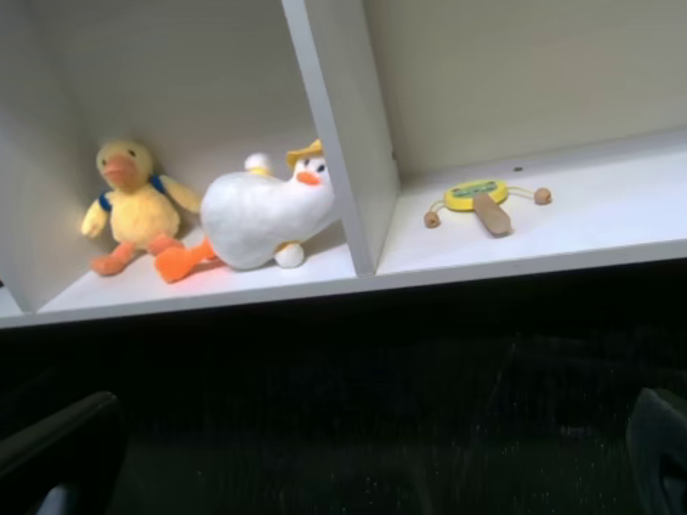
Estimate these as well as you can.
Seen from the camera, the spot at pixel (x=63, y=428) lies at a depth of 7.3 cm.
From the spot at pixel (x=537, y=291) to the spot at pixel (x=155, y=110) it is 40.7 cm.
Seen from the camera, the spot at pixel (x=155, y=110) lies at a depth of 47.7 cm.
